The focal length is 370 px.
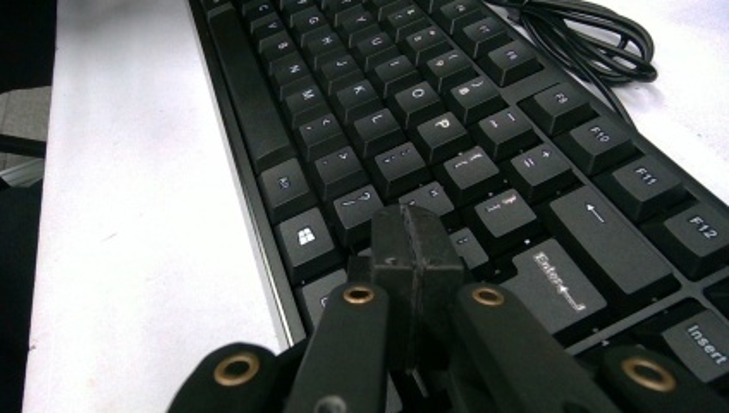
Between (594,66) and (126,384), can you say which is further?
(594,66)

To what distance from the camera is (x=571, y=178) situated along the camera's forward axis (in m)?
0.115

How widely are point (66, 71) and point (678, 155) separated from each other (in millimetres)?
313

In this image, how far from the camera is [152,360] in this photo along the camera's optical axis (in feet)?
0.405

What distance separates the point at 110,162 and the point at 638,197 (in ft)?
0.694

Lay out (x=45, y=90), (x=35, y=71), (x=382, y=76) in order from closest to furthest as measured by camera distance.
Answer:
(x=382, y=76) < (x=35, y=71) < (x=45, y=90)

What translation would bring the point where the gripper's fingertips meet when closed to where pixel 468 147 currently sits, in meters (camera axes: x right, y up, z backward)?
(0.027, 0.029, -0.017)

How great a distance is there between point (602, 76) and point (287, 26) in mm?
146

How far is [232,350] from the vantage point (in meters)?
0.060

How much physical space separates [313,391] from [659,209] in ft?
0.360

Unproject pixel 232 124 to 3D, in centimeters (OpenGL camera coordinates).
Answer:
(-5.5, 3.5, -15.8)

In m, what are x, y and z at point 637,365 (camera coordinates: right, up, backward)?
(0.039, -0.023, -0.053)

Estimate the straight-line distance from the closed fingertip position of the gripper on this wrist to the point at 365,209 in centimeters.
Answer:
1.4

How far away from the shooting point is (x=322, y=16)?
0.590ft

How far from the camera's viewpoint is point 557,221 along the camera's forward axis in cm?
10.7

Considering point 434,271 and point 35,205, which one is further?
point 35,205

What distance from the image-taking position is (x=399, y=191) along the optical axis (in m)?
0.125

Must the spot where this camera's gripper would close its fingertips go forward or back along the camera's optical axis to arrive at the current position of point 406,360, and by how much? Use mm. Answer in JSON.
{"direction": "back", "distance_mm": 36}

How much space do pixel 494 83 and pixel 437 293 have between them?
10.2 centimetres

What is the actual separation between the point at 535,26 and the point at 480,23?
3.8 centimetres

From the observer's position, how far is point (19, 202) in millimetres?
259

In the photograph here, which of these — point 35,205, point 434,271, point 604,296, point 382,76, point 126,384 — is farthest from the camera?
point 35,205

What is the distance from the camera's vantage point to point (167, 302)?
0.439 feet

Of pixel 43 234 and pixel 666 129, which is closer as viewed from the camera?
pixel 666 129

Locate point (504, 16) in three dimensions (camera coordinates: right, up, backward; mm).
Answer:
(72, 97, -188)

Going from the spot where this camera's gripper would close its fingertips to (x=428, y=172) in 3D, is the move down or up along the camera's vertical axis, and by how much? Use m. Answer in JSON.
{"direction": "up", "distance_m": 0.020}

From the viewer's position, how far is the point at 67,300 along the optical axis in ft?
0.463
